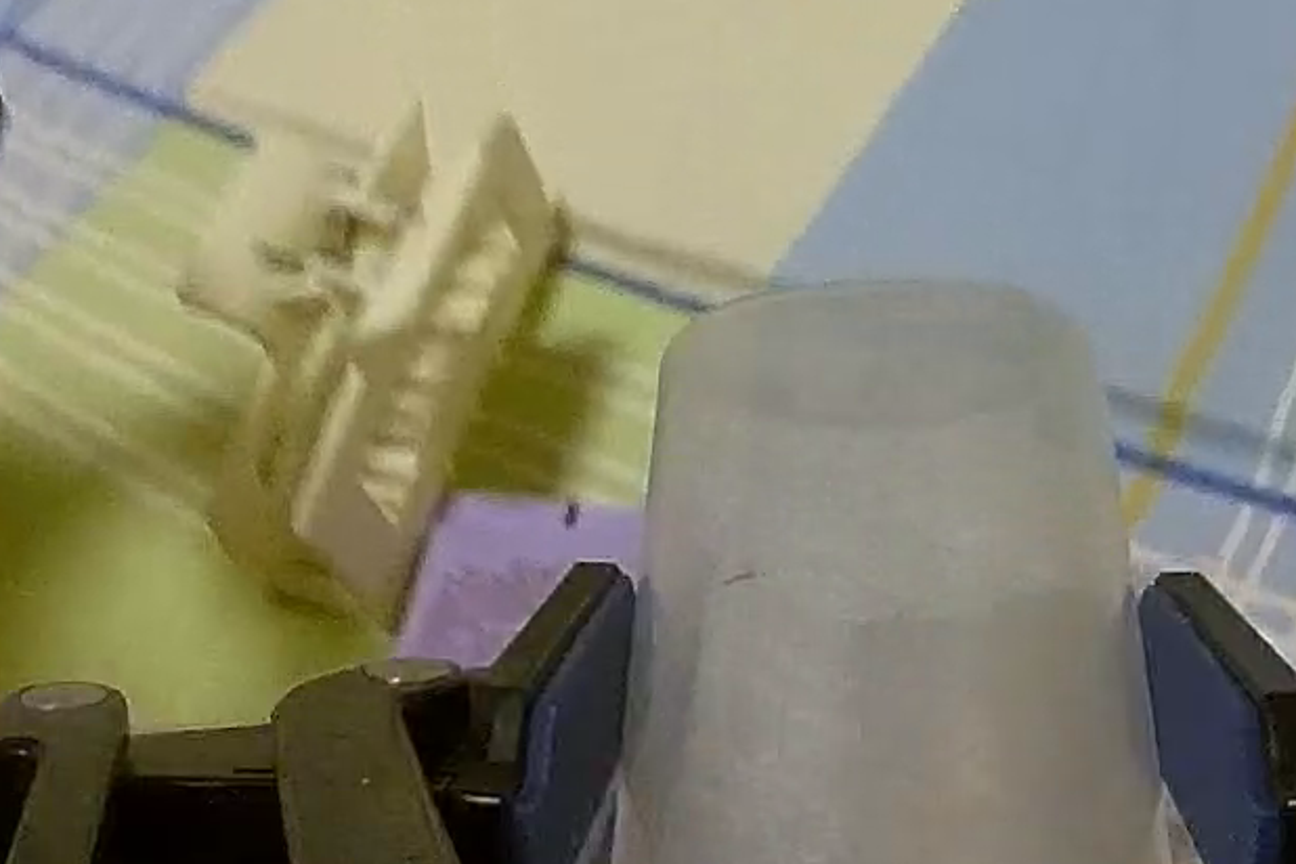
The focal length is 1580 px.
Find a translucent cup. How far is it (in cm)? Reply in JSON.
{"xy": [886, 751], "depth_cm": 12.0}
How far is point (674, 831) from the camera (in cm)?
12.0
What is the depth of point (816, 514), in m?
0.134
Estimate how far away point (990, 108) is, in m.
0.280
